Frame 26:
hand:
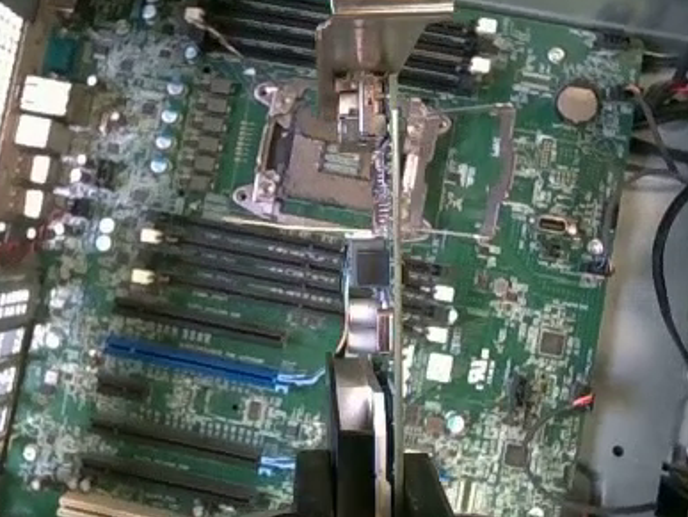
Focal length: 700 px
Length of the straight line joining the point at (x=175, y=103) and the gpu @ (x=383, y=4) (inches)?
roughly 10.2 in
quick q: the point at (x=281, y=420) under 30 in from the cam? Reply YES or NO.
YES
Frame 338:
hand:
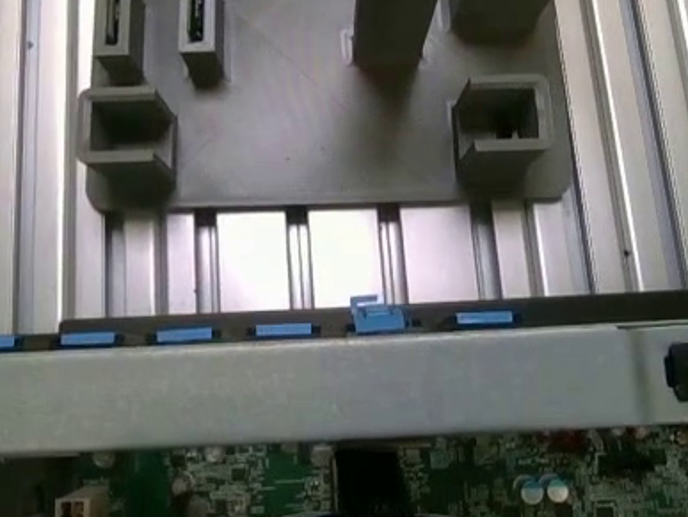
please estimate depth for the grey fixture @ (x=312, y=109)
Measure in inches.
roughly 11.9 in
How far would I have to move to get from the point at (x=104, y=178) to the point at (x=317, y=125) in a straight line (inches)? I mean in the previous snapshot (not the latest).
roughly 4.4 in
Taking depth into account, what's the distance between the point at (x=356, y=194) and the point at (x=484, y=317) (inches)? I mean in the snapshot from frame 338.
roughly 6.3 in
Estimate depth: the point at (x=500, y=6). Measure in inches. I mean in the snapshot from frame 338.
roughly 11.3 in
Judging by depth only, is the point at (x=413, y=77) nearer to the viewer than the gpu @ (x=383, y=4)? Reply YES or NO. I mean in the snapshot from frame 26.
NO
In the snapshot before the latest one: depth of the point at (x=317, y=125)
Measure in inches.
roughly 14.0 in
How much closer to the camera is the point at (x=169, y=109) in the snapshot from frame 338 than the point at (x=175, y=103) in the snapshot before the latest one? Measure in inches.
2.3 in
